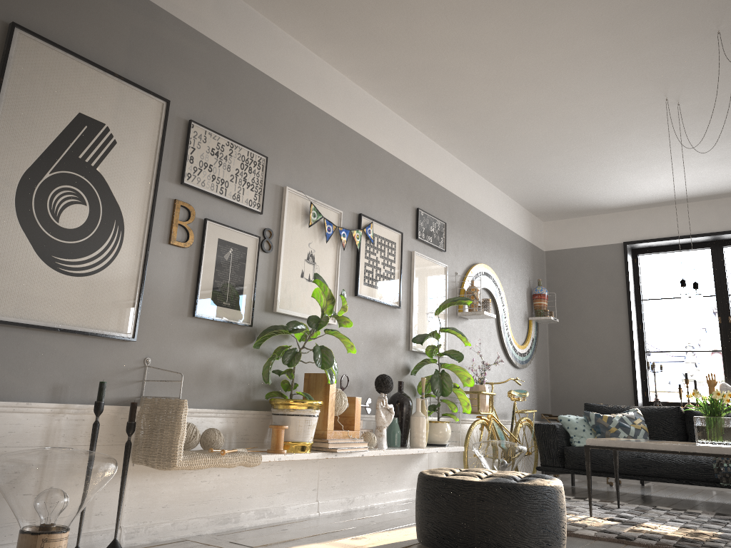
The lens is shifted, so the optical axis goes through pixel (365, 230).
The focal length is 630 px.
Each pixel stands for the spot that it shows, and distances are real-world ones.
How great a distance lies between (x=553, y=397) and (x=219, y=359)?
5.10 meters

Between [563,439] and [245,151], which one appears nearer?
[245,151]

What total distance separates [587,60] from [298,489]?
3363mm

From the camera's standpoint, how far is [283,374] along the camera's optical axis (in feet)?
11.3

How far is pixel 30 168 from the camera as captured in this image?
263cm

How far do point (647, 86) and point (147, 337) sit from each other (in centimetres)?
384

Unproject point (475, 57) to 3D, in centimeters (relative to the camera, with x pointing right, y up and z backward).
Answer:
(76, 120, -436)

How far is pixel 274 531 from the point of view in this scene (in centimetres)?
327

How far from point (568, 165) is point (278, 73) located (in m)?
3.30

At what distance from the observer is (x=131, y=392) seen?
2915mm

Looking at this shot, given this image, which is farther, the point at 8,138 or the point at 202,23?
the point at 202,23

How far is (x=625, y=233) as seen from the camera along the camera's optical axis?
7.32 metres

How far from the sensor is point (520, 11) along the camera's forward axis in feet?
12.6

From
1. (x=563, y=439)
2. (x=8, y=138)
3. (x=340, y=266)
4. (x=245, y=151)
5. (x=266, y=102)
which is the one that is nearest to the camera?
(x=8, y=138)

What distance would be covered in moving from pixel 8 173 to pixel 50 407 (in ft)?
3.17

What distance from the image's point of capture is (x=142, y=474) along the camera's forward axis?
291cm

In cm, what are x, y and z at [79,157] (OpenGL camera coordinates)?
(-128, 33, -282)

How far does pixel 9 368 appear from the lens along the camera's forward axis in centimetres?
249

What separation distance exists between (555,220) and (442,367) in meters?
3.60

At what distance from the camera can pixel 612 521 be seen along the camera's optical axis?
13.2 ft

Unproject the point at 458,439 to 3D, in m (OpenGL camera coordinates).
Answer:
(0.80, -1.79, -5.43)

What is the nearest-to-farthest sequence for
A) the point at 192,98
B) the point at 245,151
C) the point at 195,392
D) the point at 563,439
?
the point at 195,392 < the point at 192,98 < the point at 245,151 < the point at 563,439

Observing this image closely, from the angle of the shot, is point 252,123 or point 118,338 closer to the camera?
point 118,338
